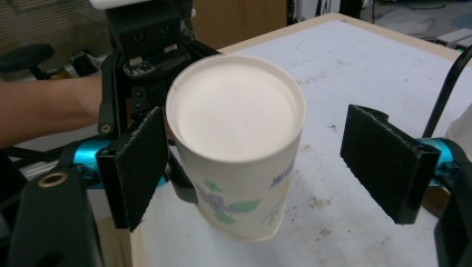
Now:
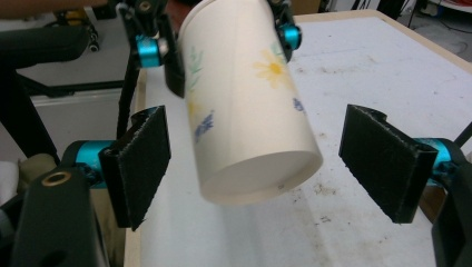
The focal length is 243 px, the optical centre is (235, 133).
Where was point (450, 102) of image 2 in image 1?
[421, 86]
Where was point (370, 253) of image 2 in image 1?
[375, 257]
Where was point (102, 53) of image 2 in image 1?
hidden
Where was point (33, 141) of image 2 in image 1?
hidden
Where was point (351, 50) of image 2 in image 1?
[319, 57]
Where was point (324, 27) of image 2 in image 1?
[290, 40]
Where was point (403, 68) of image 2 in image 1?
[371, 63]
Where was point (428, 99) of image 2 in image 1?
[400, 88]
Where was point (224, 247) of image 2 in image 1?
out of view
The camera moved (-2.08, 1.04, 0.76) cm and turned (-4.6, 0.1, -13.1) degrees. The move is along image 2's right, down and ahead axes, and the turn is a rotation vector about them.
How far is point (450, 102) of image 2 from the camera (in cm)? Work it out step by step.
Same point in image 1: (421, 86)
Lens distortion: small
Without the rotation = (421, 86) rotated by (4.6, -0.1, 13.1) degrees = (431, 110)
Disparity in x = 431 − 450 = -19 px
Pixels from centre = 431 − 235 = 196 px
Depth = (focal length × move right − pixels from centre × move ahead) ÷ disparity = (243 × (-2.08) − 196 × 0.76) ÷ (-19) = (-505.44 − 148.96) ÷ (-19) = -654.4 ÷ (-19) = 34.4 cm
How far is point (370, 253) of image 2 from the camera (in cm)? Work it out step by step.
Same point in image 1: (375, 257)
Lens distortion: small
Without the rotation = (375, 257) rotated by (4.6, -0.1, 13.1) degrees = (340, 260)
Disparity in x = 340 − 370 = -30 px
Pixels from centre = 340 − 235 = 105 px
Depth = (focal length × move right − pixels from centre × move ahead) ÷ disparity = (243 × (-2.08) − 105 × 0.76) ÷ (-30) = (-505.44 − 79.8) ÷ (-30) = -585.24 ÷ (-30) = 19.5 cm
